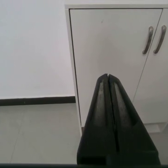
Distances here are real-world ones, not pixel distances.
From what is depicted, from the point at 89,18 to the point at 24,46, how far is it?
0.483 m

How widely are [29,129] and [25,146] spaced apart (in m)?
0.097

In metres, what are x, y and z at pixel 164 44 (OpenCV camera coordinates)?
(0.242, -0.121, 0.447)

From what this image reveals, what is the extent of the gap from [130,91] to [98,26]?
311 millimetres

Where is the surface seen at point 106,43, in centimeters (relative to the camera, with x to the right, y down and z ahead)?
(6.5, -11.4, 43.1)

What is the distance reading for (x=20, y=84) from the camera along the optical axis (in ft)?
3.079

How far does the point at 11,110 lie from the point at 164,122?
0.949m

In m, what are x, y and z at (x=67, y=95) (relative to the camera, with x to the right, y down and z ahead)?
(-0.106, 0.074, 1.021)

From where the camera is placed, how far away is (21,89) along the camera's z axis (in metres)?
0.969

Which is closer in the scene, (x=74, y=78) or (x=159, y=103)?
(x=74, y=78)

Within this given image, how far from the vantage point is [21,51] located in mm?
774

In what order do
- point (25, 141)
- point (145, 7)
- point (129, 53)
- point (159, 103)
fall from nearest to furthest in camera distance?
point (145, 7) → point (129, 53) → point (159, 103) → point (25, 141)

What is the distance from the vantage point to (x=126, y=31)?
0.407m

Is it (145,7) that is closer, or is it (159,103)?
(145,7)

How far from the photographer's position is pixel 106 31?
1.321 ft

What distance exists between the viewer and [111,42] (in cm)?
42.8

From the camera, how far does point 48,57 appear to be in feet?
2.623

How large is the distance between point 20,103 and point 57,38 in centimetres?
55.8

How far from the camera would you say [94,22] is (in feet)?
1.257

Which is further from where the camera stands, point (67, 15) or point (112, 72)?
point (112, 72)

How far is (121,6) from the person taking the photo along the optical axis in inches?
14.09

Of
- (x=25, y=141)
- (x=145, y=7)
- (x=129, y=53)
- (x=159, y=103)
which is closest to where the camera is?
(x=145, y=7)

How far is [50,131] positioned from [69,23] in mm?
732
